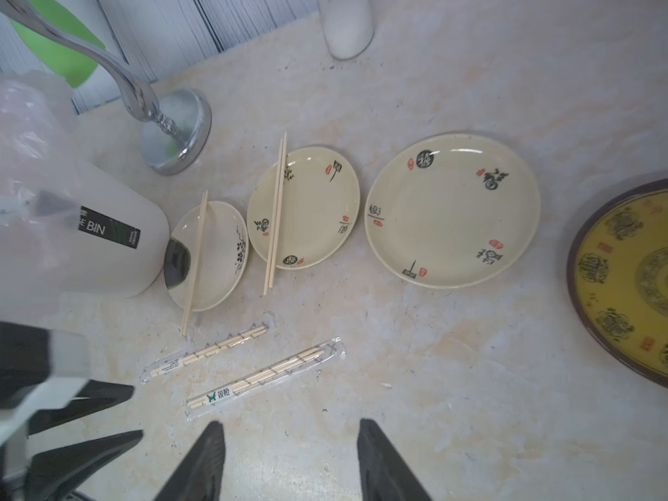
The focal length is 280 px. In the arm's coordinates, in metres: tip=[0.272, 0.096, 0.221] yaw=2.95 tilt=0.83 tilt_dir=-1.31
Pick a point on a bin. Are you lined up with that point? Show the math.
Bin: at (105, 269)
Going straight down, the gripper lands at: (385, 375)
Error right in the image ~ -0.323 m
Error up in the image ~ 0.110 m
Image right, in the arm's axes = (cos(yaw), sin(yaw)) = (cos(2.95), sin(2.95)) = (-0.982, 0.190)
Image up, in the arm's axes = (-sin(yaw), cos(yaw)) = (-0.190, -0.982)
Move = error right * image right + error up * image up = -0.323 * (-0.982, 0.190) + 0.110 * (-0.190, -0.982) = (0.296, -0.169) m
New position = tip + move = (0.272, 0.096) + (0.296, -0.169) = (0.568, -0.073) m
Distance to move = sqrt(0.296**2 + (-0.169)**2) = 0.341 m
Lined up (within 0.02 m)? 0.341 >= 0.02, so no
